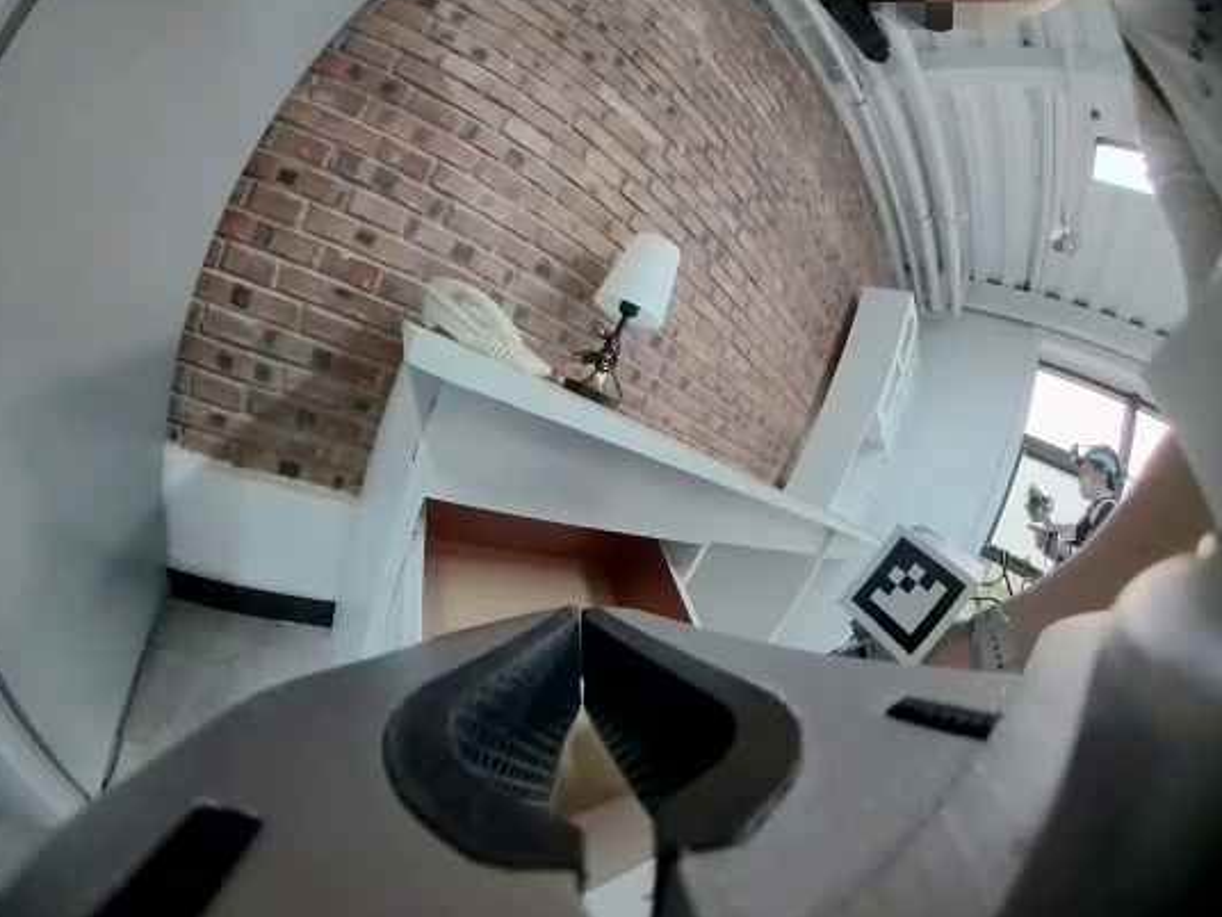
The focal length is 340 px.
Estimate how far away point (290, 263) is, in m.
0.471
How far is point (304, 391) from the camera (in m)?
0.560
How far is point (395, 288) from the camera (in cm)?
58.0
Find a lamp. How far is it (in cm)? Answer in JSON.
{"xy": [637, 293], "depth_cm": 64.6}
